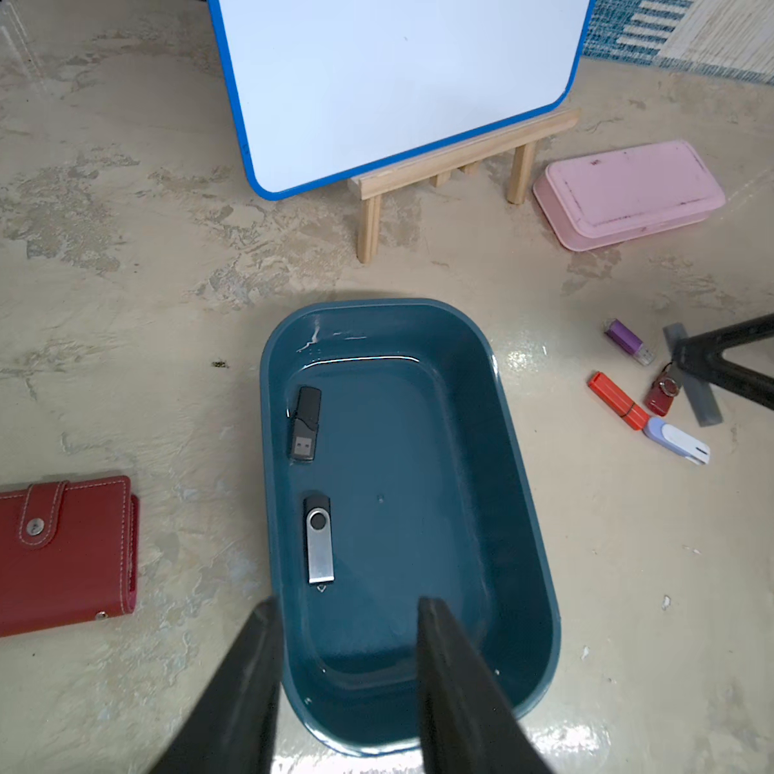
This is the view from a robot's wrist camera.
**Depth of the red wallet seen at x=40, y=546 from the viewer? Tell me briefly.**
Depth: 10.3 inches.

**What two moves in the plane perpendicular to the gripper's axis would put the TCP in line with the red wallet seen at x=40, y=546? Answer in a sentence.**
Go 7.5 inches to the left and 4.6 inches down.

